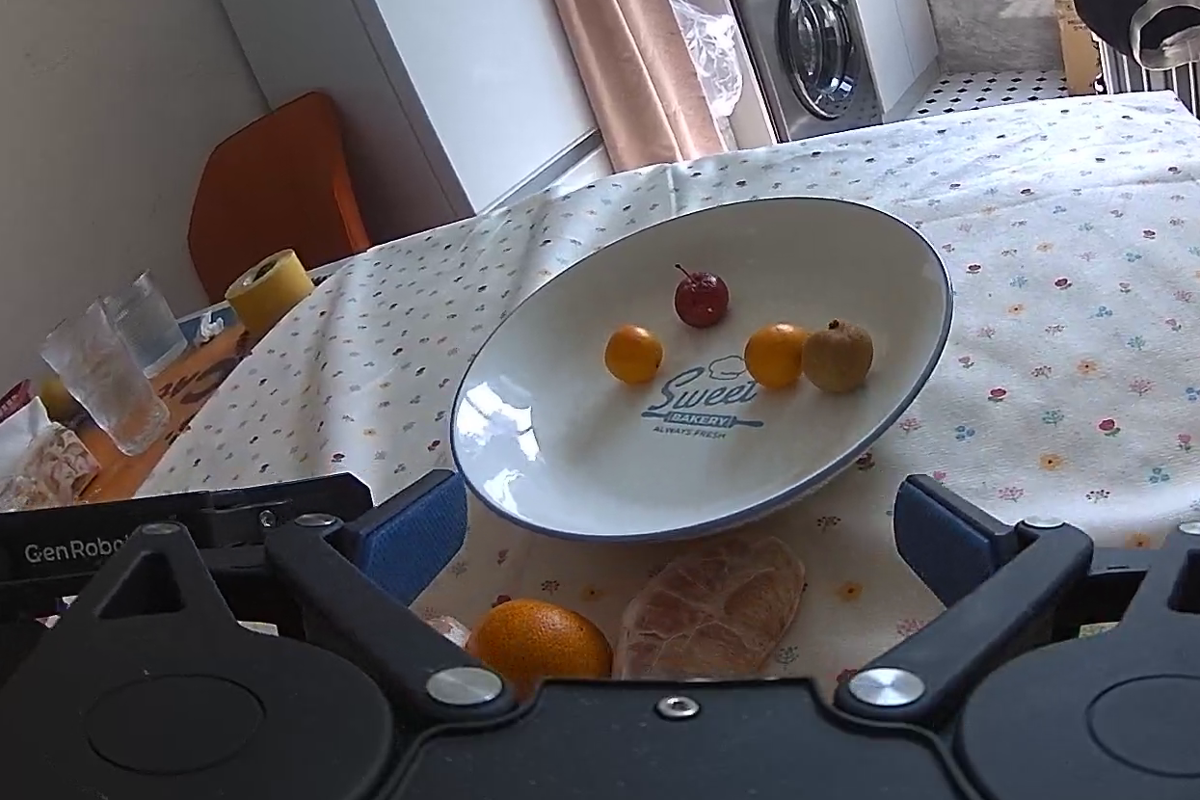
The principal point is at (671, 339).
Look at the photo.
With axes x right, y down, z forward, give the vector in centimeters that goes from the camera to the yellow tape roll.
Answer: (-35.4, -1.4, 55.2)
